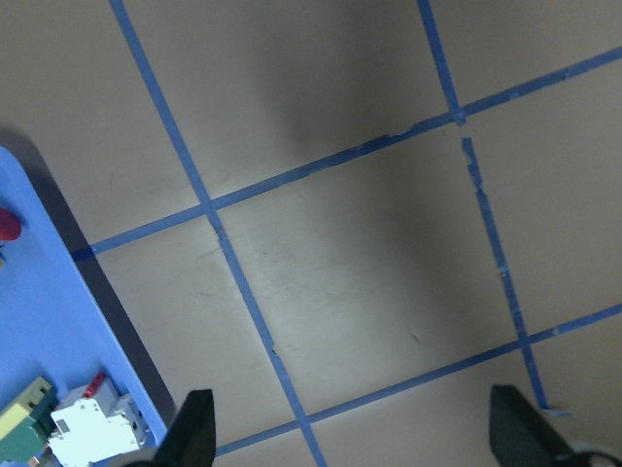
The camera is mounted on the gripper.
Question: Which one's further back, point column 576, row 257 or point column 85, row 142?
Answer: It would be point column 576, row 257.

Question: is the camera less than 300 millimeters away from point column 180, row 226
Answer: no

Question: From the camera, how far is point column 19, row 227? Answer in mm.
Answer: Somewhere near 347 millimeters.

Question: From where this photo was taken, how far away is point column 1, row 312? Answer in mm.
Answer: It's about 365 millimeters away.

Question: What's the distance from my viewpoint to point column 477, row 111? Answer in mm.
Answer: The camera is 368 millimeters from point column 477, row 111.

Question: Checking: how far is point column 353, row 76 from my camera right now? Answer in mm.
Answer: About 354 millimeters.

